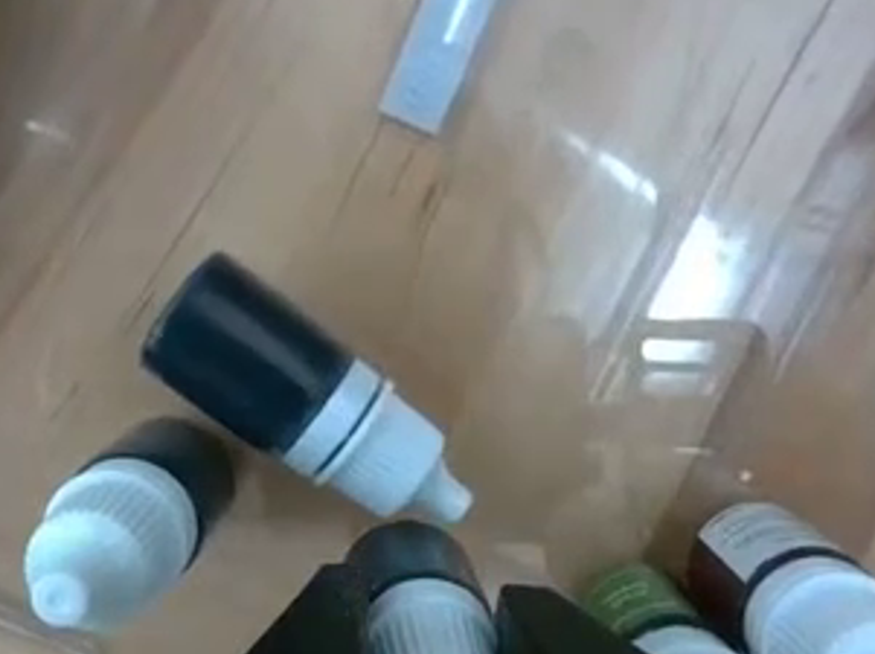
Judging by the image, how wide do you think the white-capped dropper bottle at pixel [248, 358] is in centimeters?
1.6 centimeters
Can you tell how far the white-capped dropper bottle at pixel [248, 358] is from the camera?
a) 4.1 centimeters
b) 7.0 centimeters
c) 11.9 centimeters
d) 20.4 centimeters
c)
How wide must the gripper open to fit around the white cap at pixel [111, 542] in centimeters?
1.7 centimeters
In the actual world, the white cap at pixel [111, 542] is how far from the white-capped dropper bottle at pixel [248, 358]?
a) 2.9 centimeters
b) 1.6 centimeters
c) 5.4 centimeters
a)
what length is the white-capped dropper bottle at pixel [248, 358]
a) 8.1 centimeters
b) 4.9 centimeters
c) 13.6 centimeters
b)
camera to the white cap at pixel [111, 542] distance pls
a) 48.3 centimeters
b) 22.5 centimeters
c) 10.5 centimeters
c)
